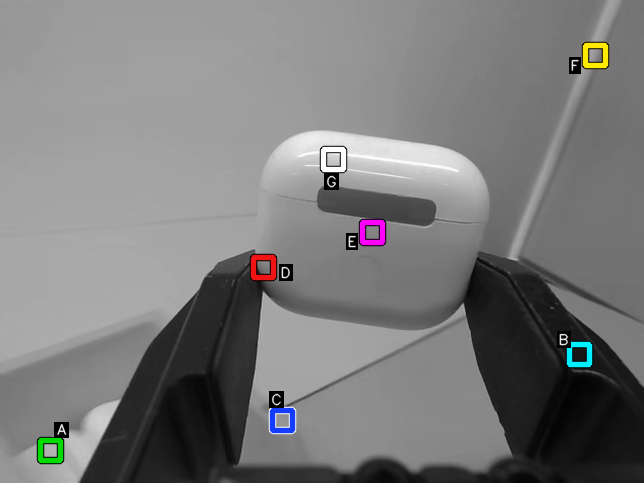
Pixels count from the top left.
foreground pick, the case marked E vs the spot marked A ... The case marked E.
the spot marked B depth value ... 2.4 inches.
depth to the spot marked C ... 8.9 inches.
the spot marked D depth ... 3.6 inches.
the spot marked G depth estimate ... 3.2 inches.
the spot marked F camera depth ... 39.6 inches.
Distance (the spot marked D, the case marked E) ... 1.0 inches.
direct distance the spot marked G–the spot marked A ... 10.3 inches.
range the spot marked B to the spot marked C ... 7.7 inches.
